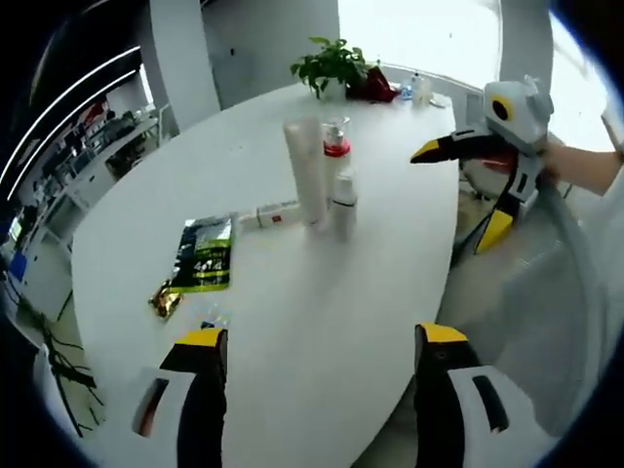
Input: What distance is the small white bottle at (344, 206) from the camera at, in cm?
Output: Around 25.5 cm.
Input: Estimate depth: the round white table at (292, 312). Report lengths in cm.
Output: Approximately 25.2 cm.
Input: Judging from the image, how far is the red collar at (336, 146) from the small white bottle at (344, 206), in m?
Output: Around 0.081 m, point to point.
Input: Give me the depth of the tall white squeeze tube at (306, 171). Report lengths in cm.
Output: Close to 23.3 cm.
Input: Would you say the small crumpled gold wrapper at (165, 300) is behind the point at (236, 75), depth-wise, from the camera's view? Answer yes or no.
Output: No
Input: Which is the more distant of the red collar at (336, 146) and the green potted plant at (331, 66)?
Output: My answer is the green potted plant.
